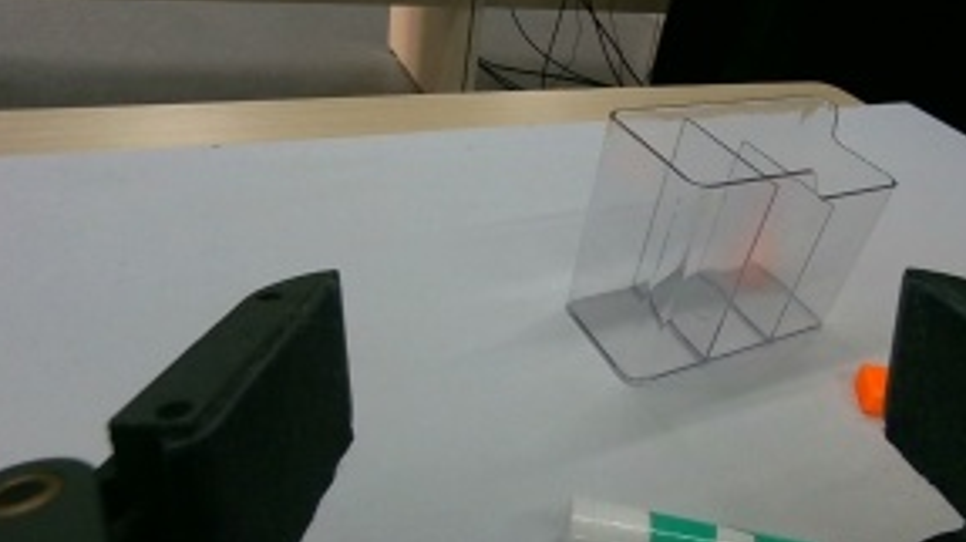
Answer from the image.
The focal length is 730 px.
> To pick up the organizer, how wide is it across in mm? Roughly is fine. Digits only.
132
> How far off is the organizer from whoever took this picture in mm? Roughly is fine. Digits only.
271
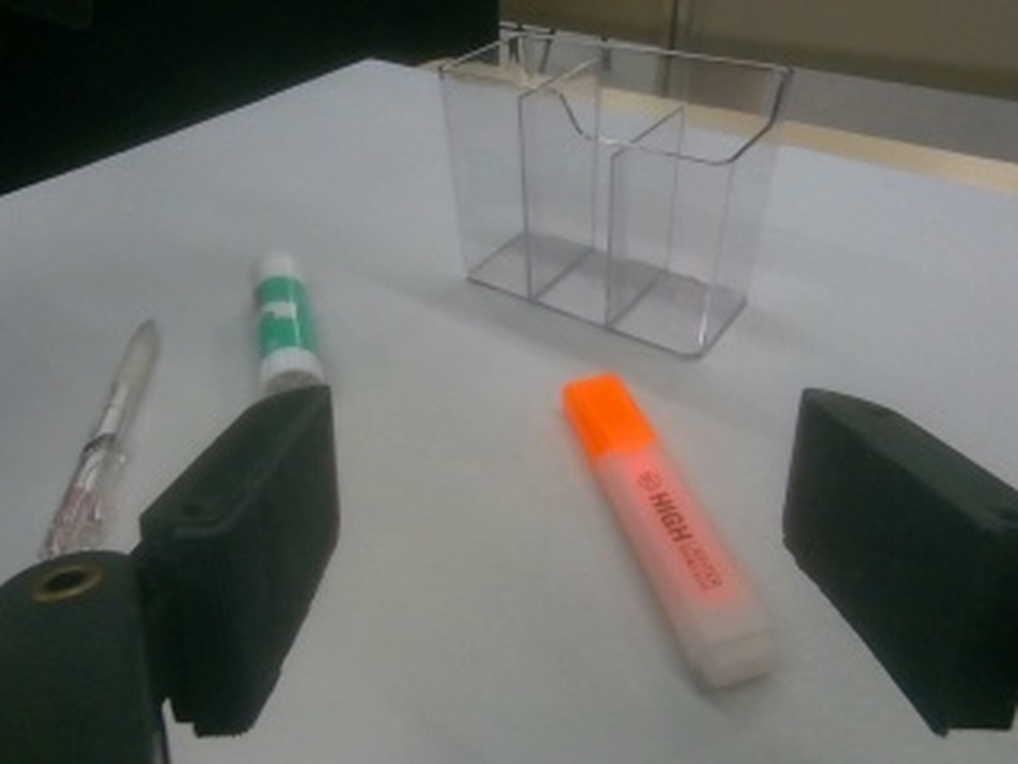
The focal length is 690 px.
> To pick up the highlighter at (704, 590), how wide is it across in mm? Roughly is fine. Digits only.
24
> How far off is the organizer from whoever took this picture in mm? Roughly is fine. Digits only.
254
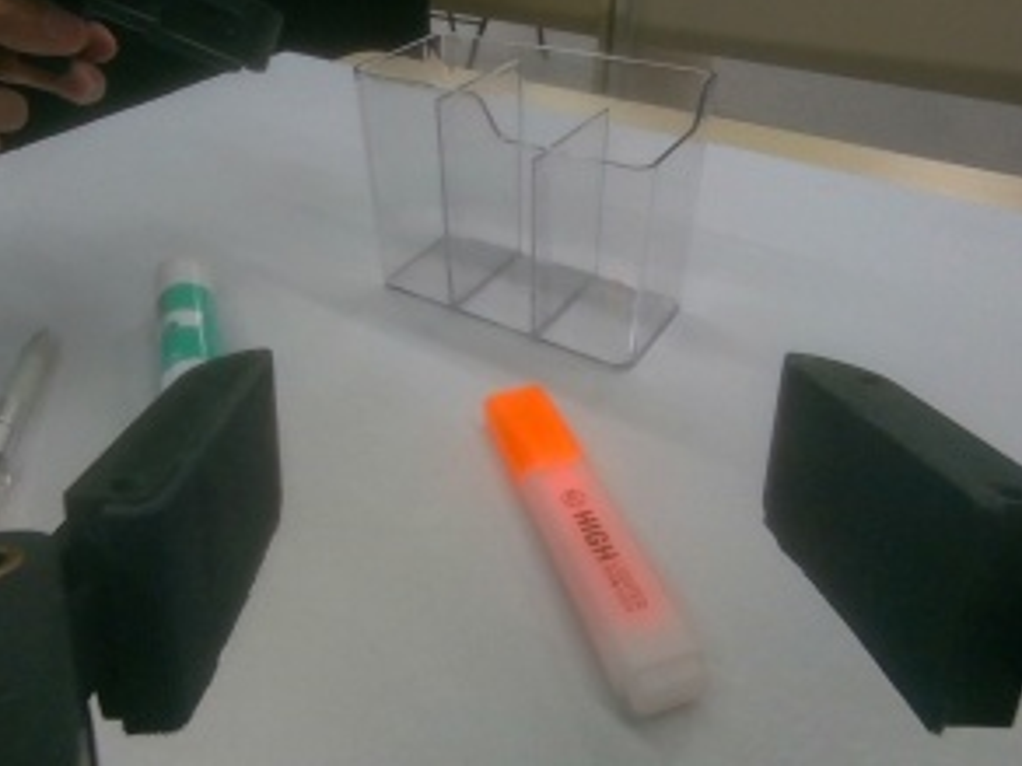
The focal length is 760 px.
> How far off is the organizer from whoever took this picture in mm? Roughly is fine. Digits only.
276
